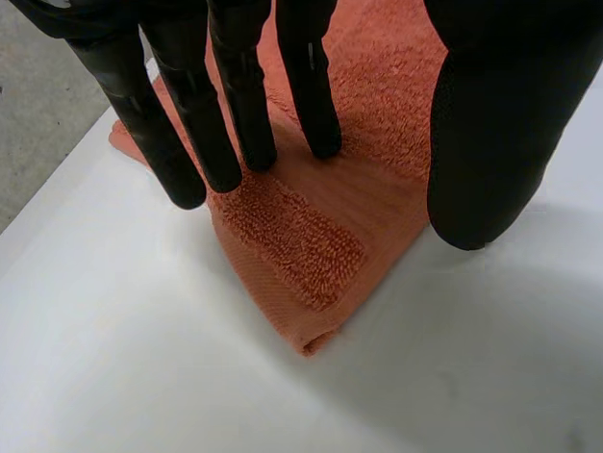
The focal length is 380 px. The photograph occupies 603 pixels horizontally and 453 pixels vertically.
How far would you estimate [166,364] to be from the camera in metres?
0.257

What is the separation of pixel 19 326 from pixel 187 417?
213 millimetres

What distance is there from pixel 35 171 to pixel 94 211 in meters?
0.184

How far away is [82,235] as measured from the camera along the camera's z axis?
37.3 cm

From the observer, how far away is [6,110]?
46.1 centimetres

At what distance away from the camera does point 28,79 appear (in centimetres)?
46.9

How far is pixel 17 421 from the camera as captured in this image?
27.9 centimetres

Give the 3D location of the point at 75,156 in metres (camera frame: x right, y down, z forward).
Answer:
(-0.294, -0.091, 0.488)

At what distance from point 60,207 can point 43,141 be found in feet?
0.424

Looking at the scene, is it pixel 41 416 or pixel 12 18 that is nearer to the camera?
pixel 41 416

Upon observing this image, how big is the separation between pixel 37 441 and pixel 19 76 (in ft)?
1.391

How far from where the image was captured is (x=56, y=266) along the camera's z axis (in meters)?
0.363

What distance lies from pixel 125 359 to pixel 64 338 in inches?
2.95

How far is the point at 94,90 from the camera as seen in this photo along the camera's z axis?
1.702 ft

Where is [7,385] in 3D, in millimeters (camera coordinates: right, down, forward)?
(-239, 129, 302)

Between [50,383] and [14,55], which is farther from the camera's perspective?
[14,55]

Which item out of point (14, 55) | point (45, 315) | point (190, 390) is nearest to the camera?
point (190, 390)

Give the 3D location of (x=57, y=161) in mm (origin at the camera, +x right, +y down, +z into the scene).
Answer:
(-331, -89, 507)

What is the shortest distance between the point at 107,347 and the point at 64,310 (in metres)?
0.072

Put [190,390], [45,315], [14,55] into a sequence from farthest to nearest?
[14,55]
[45,315]
[190,390]

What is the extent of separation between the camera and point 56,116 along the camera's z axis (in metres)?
0.496

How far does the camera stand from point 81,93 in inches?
20.03

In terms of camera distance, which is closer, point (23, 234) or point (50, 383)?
point (50, 383)
